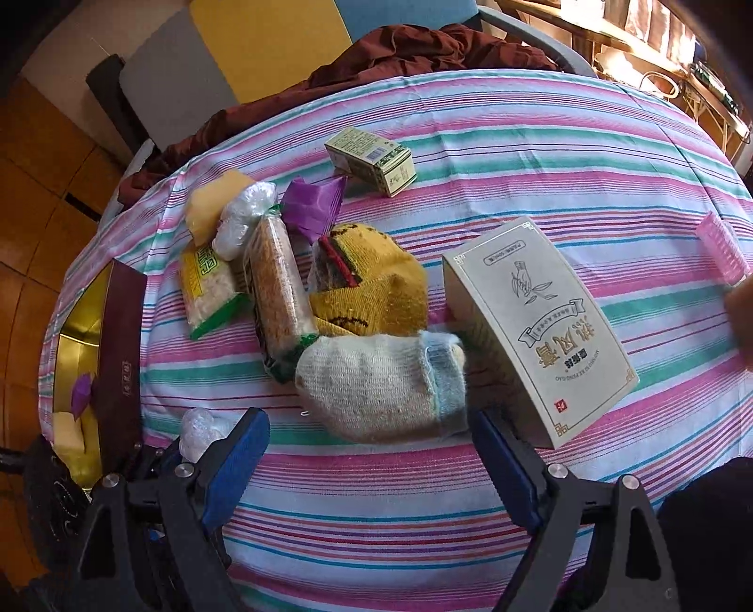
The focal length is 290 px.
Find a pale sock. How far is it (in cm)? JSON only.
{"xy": [370, 387], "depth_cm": 11.2}
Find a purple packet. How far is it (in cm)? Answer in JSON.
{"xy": [309, 207], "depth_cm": 17.7}
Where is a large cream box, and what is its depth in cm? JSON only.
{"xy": [521, 304], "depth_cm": 10.5}
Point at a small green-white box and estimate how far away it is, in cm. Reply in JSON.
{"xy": [382, 162], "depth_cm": 17.5}
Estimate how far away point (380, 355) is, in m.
0.12
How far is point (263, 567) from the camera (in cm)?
13.7
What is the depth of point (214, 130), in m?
0.31
